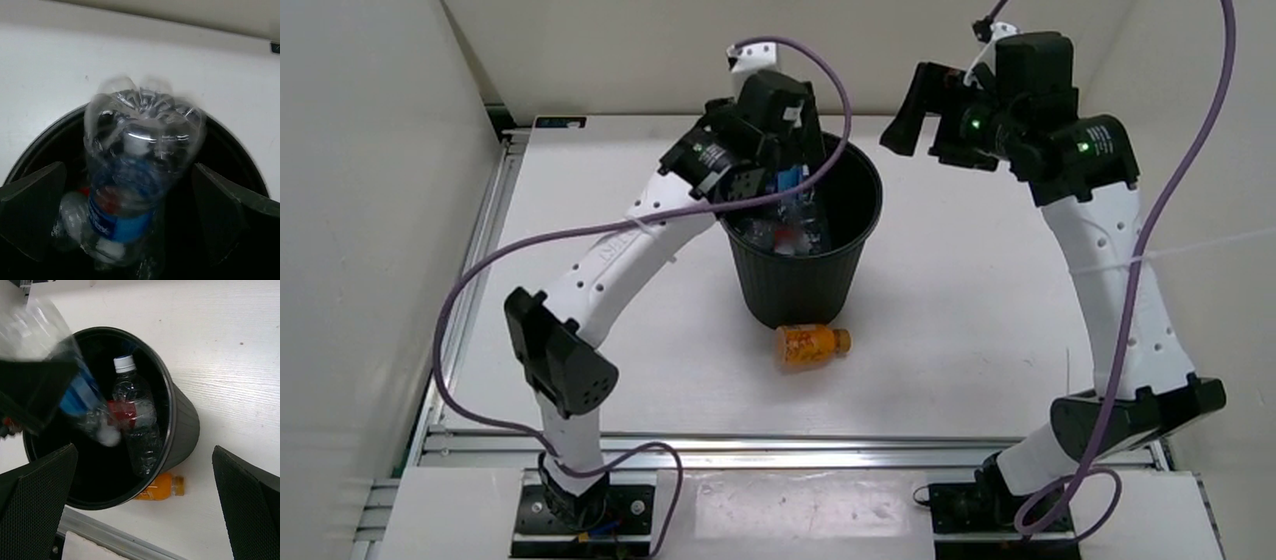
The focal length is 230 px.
gap between jaw tips and the bin at (x=184, y=420)?
Answer: 19.4 centimetres.
